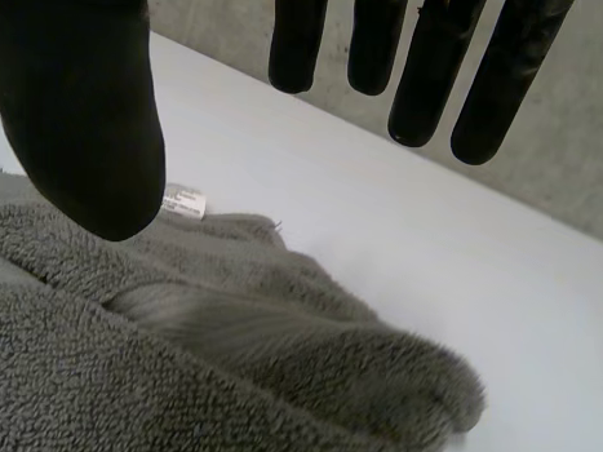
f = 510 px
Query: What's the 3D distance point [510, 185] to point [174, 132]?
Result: 38.4cm
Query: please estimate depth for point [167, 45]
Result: 64.2cm
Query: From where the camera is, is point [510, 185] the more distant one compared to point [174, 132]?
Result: yes
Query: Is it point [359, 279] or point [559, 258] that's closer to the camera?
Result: point [359, 279]
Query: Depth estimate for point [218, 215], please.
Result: 33.5cm
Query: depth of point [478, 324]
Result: 33.4cm
